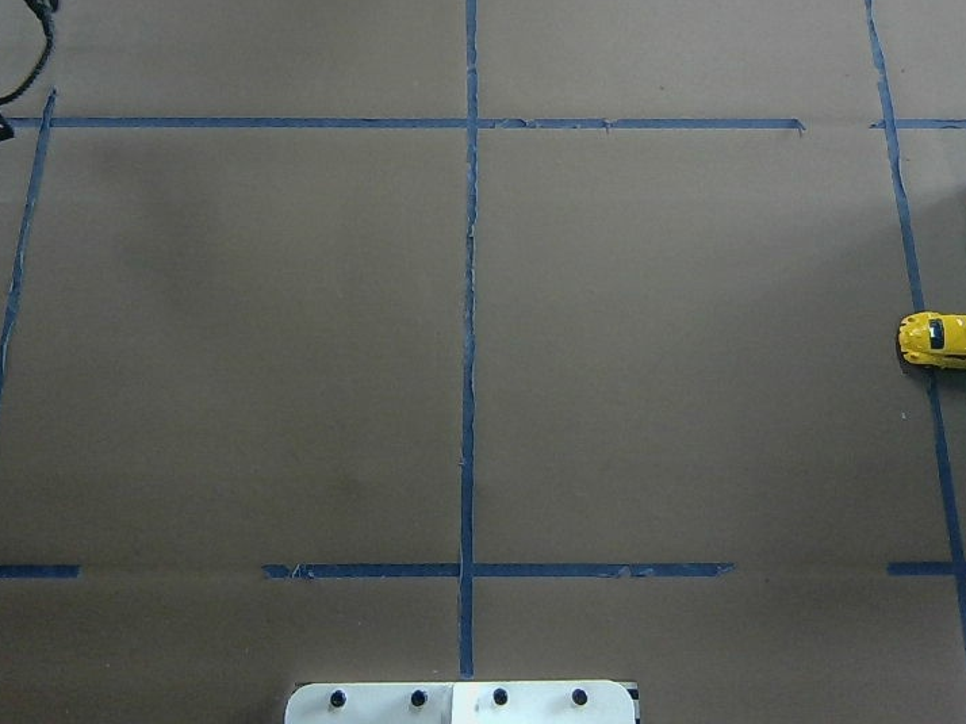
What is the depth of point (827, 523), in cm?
77.1
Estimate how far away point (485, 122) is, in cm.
89.7
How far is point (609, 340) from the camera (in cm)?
82.3
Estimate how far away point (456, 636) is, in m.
0.738
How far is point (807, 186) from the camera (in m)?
0.878
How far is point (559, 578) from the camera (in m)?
0.756
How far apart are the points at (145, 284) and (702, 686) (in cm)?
57.0
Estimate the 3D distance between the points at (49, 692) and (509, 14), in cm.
70.5
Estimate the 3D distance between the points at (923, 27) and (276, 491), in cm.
75.1
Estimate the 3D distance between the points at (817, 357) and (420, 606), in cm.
39.5
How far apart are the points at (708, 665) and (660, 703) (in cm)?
4.7
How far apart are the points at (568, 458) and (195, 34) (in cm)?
54.1
